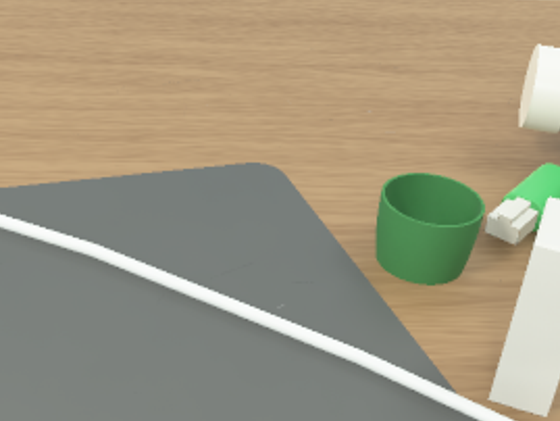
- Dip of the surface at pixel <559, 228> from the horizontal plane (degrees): 0
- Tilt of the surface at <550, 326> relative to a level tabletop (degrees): 90
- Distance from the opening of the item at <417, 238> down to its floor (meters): 0.02
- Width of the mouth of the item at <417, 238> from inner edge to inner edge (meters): 0.03
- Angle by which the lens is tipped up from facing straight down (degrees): 59
